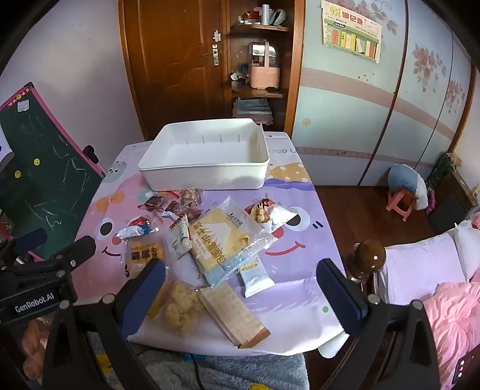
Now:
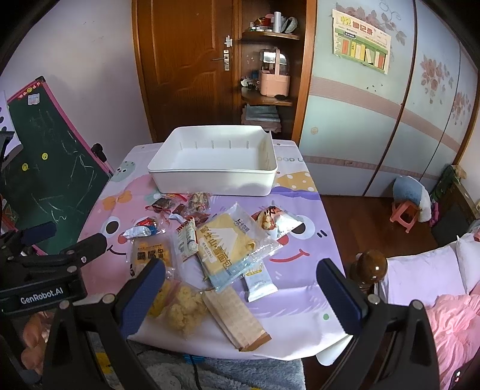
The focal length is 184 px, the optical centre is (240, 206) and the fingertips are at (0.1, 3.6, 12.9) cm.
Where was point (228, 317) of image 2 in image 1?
[225, 314]
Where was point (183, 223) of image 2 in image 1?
[176, 220]
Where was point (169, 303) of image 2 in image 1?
[165, 302]
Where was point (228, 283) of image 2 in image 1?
[223, 279]
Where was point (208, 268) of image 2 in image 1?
[202, 265]
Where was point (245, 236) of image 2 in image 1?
[238, 230]
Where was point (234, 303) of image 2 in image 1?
[231, 299]
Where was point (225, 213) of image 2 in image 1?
[218, 207]
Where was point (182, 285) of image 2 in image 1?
[177, 284]
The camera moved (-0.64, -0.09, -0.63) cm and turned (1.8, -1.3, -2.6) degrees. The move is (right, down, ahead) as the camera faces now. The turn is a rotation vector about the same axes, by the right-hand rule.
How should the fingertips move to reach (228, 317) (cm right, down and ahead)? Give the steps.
Match in image 1: (225, 314)
Lens distortion: too large to triangulate
Estimated depth ≈ 24.8 cm
Right of the camera ≈ -1.9 cm
Down from the camera ≈ 17.2 cm
From the fingertips = (right, down, depth) − fingertips = (-1.9, 17.2, 24.8) − (0.1, 3.6, 12.9) = (-2.0, 13.6, 11.9) cm
Is that point where the fingertips would close? no
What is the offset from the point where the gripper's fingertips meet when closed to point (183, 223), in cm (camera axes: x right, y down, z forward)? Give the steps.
Match in image 1: (176, 220)
Lens distortion: small
Corrected for the turn = (176, 220) rotated by (-1.8, 1.3, 2.6) degrees = (180, 223)
Shift in x = 180 − 183 = -3 px, too small to triangulate
Estimated depth ≈ 36.2 cm
Right of the camera ≈ -11.7 cm
Down from the camera ≈ 3.4 cm
From the fingertips = (right, down, depth) − fingertips = (-11.7, 3.4, 36.2) − (0.1, 3.6, 12.9) = (-11.8, -0.2, 23.3) cm
Is that point where the fingertips would close? no
